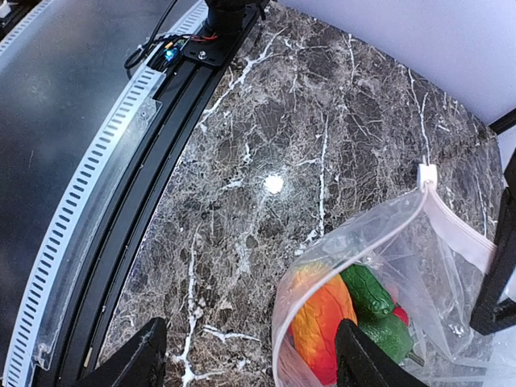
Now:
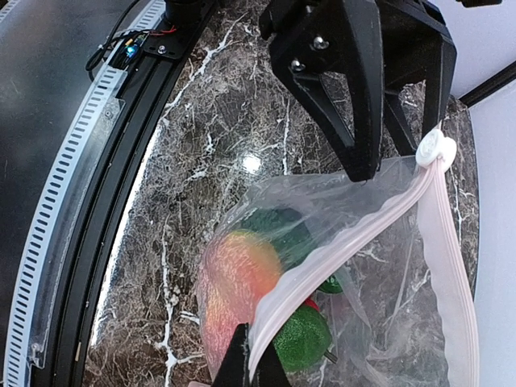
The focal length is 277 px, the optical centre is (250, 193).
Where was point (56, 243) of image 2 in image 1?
[76, 242]
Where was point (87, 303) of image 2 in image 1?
[104, 308]
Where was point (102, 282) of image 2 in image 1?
[123, 287]
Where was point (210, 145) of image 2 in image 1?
[248, 155]
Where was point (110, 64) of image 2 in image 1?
[148, 65]
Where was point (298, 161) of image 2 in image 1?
[335, 179]
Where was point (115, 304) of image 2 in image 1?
[134, 311]
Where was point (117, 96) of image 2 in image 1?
[154, 97]
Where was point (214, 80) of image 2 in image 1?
[254, 90]
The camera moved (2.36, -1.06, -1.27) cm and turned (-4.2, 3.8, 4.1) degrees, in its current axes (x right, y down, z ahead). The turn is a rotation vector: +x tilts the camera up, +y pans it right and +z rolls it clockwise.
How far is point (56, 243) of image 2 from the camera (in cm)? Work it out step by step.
Match in image 1: (76, 242)
Lens distortion: too large to triangulate
Depth: about 30.0 cm
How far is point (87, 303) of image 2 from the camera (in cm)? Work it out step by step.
Match in image 1: (104, 308)
Lens distortion: too large to triangulate
Depth: about 29.5 cm
